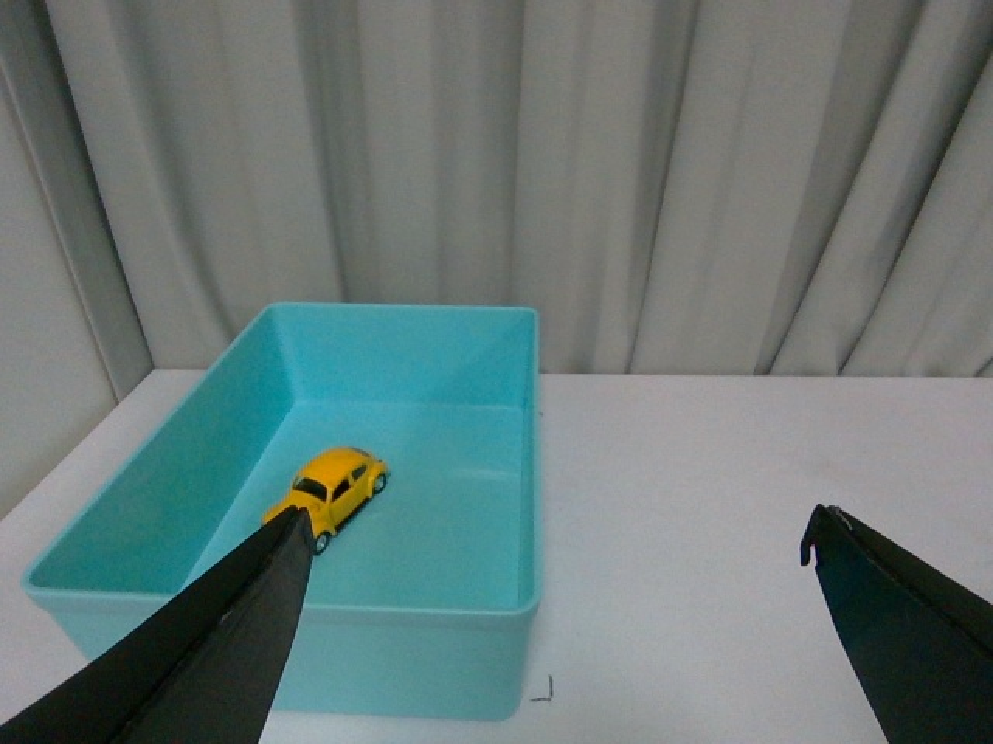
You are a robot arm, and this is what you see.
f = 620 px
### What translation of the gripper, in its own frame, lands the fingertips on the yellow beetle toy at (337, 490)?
The hand-frame displacement from the fingertips to the yellow beetle toy at (337, 490) is 11.5 centimeters to the left, 20.2 centimeters down and 24.5 centimeters forward.

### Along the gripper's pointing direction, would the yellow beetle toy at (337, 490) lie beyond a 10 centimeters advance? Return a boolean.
true

